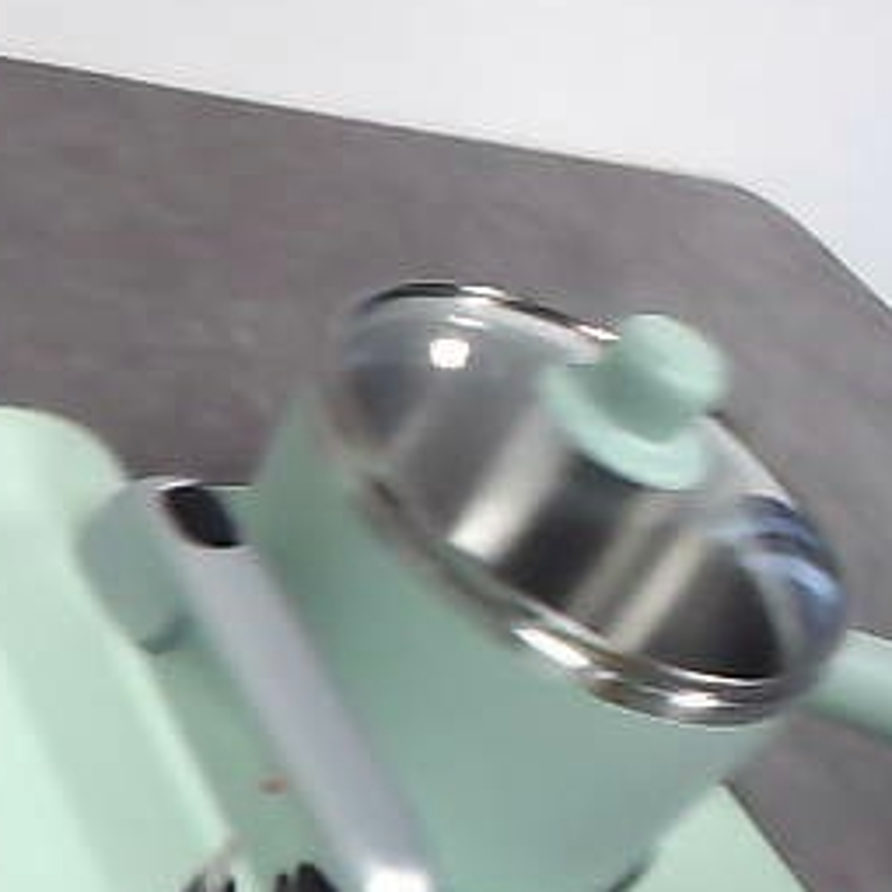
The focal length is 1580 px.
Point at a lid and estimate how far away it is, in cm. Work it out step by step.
Pixel: (536, 449)
Endpoints: (382, 294), (816, 669)
Apparent size = sqrt((816 - 382)^2 + (669 - 294)^2) = 574 px
True size: about 15.0 cm
Distance from the camera = focal length * true size / apparent size = 1580 * 15.0 / 574 = 41.3 cm
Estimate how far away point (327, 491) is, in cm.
38.6
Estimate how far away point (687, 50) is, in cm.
102.9
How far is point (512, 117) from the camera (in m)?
1.002
